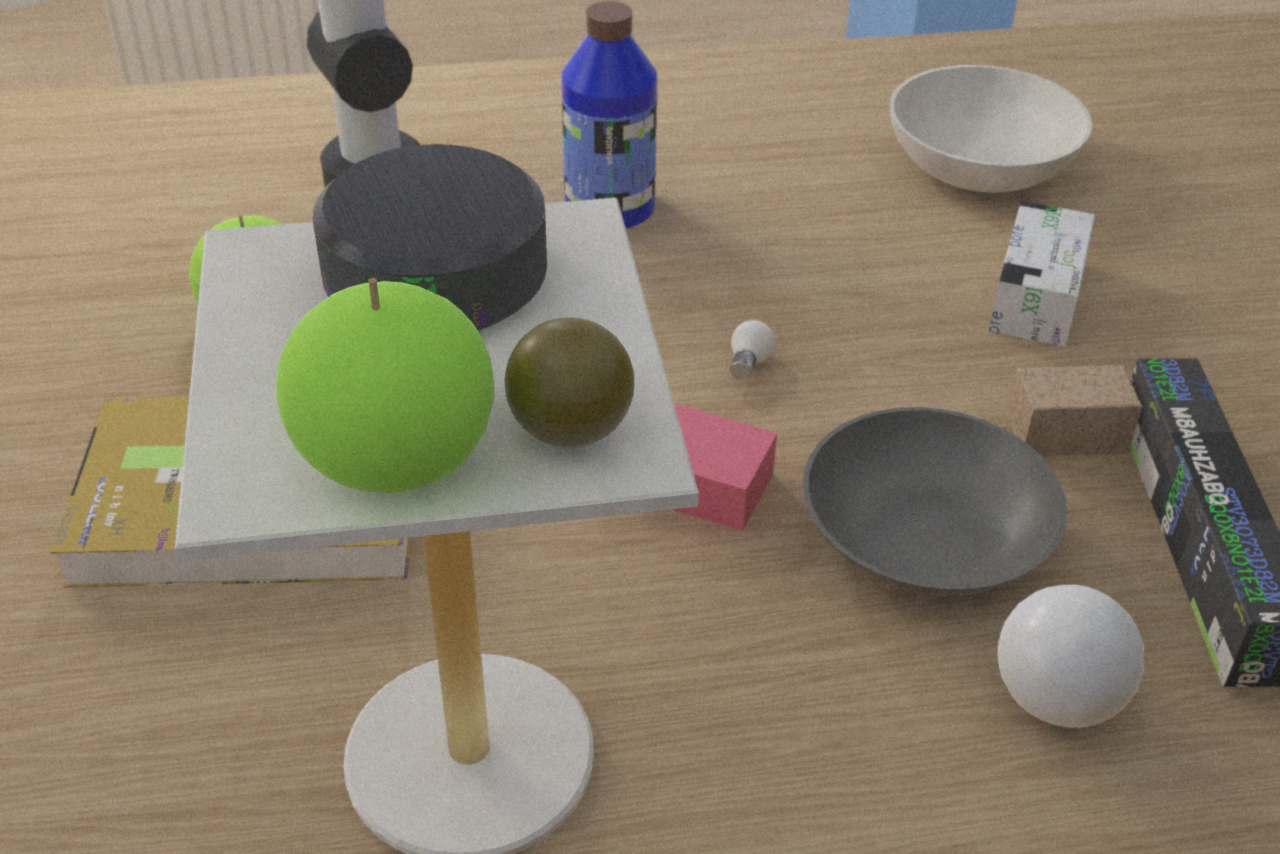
The box at x=1074, y=409 from the ball at x=1071, y=656, distance?
=> about 20.5 centimeters
Which object lies further away from the lens, the ball at x=1071, y=656 or the box at x=1074, y=409?
=> the box
How far away from the viewer does the bowl at x=934, y=500 sit?
=> about 83.0 centimeters
depth of point x=396, y=822
=> about 66.6 centimeters
Estimate the true distance between the bowl at x=934, y=500 and point x=1061, y=278.
=> about 19.1 centimeters
Could you estimate how far point x=1185, y=96 is from the camera?
=> about 118.3 centimeters
